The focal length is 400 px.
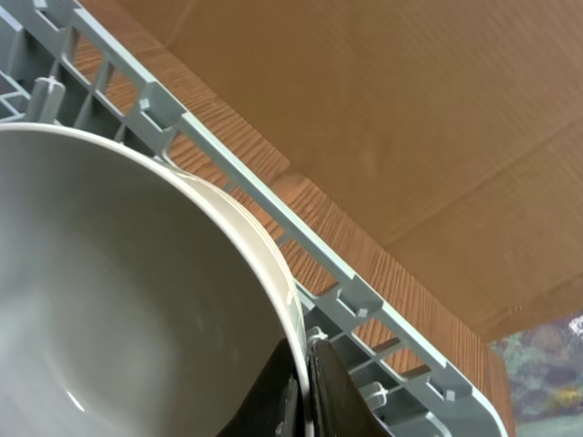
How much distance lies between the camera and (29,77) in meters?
0.29

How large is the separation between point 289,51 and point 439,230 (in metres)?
0.28

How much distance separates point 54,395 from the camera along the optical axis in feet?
0.43

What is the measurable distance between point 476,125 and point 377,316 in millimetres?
252

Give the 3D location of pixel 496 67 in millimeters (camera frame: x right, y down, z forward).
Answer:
(200, -148, 376)

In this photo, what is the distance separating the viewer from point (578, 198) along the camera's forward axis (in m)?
0.41

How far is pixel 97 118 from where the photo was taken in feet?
0.95

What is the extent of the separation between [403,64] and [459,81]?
59mm

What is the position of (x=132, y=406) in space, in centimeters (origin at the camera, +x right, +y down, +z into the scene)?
(-5.5, 6.5, 13.8)

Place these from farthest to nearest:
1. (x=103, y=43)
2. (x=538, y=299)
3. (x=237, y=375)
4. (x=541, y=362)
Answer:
1. (x=541, y=362)
2. (x=538, y=299)
3. (x=103, y=43)
4. (x=237, y=375)

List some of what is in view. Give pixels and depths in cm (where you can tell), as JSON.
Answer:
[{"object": "rack", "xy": [320, 291]}, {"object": "bowl", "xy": [78, 279], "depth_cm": 13.6}]

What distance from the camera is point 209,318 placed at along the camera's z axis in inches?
5.27

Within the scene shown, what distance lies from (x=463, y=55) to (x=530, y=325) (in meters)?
0.36

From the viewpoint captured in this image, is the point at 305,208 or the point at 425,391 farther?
the point at 305,208

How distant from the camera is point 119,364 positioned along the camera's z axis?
141 millimetres

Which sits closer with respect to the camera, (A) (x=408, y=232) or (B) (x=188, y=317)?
(B) (x=188, y=317)

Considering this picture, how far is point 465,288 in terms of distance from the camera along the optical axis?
51.3 cm

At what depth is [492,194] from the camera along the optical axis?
0.44m
